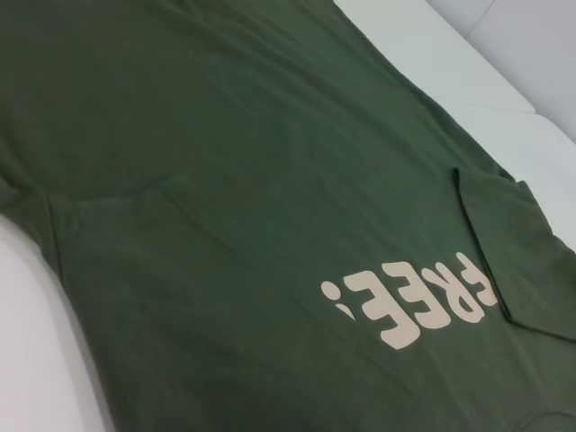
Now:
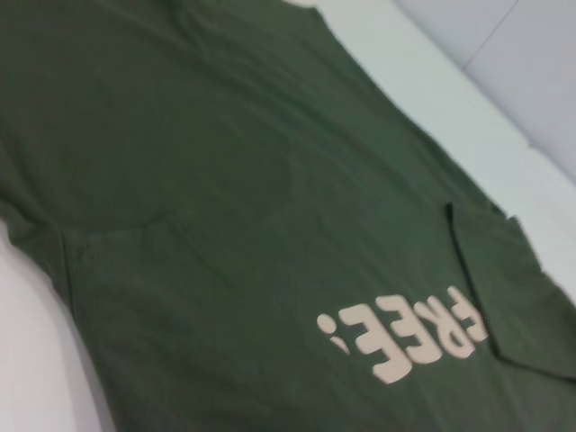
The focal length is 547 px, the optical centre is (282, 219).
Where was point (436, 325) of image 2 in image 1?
[444, 290]
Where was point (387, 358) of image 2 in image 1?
[394, 324]
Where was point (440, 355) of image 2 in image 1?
[449, 321]
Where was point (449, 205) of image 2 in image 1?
[455, 171]
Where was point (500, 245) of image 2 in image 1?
[509, 209]
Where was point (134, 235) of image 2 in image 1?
[126, 202]
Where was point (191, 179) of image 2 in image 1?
[185, 145]
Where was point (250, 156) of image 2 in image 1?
[247, 122]
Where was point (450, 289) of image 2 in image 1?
[458, 254]
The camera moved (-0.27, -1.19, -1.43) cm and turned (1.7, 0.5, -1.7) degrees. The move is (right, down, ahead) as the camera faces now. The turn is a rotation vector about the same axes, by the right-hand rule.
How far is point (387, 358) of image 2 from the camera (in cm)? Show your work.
Same point in image 1: (394, 324)
Lens distortion: small
With the camera's turn undone = (394, 324) rotated by (-1.7, -0.5, 1.7) degrees = (386, 344)
Parallax in y = 344 - 358 = -14 px
Pixels from centre = 344 - 219 = 125 px
Depth = (focal length * move down - pixels from centre * move ahead) / parallax = (547 * (-1.19) - 125 * (-1.43)) / (-14) = (-650.93 - (-178.75)) / (-14) = -472.18 / (-14) = 33.7 cm
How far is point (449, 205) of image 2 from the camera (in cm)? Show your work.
Same point in image 1: (455, 171)
Lens distortion: small
With the camera's turn undone = (455, 171) rotated by (-1.7, -0.5, 1.7) degrees = (451, 192)
Parallax in y = 192 - 205 = -13 px
Pixels from centre = 192 - 219 = -27 px
Depth = (focal length * move down - pixels from centre * move ahead) / parallax = (547 * (-1.19) - (-27) * (-1.43)) / (-13) = (-650.93 - 38.61) / (-13) = -689.54 / (-13) = 53.0 cm
